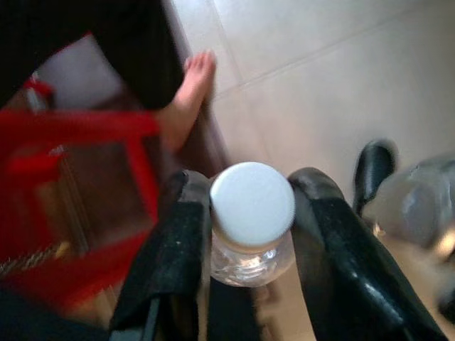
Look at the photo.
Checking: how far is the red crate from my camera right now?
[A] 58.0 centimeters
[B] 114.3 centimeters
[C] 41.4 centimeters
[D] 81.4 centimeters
[D]
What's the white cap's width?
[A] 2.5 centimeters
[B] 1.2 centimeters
[A]
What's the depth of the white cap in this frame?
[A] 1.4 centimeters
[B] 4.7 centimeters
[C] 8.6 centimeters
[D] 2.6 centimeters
[C]
